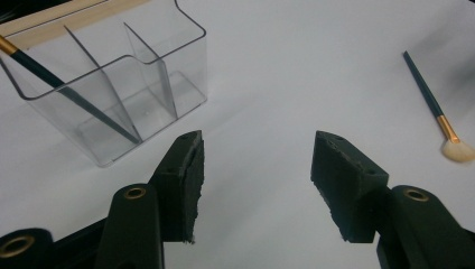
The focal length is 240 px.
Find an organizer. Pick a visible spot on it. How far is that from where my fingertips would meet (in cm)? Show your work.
Where the fingertips would meet: at (258, 150), depth ≈ 11.4 cm
Organizer: at (128, 56), depth ≈ 15.5 cm
Ahead = object depth − fingertip depth = 15.5 − 11.4 = 4.1 cm
Right of the fingertips ≈ -8.0 cm
Down from the fingertips ≈ -5.7 cm
Distance = √(ahead² + right² + down²) = √(4.1² + (-8.0)² + (-5.7)²) = 10.6 cm
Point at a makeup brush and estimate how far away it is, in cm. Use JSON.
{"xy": [457, 150], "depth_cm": 25.5}
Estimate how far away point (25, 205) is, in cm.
20.1
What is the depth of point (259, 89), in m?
0.28
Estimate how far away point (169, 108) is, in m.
0.23
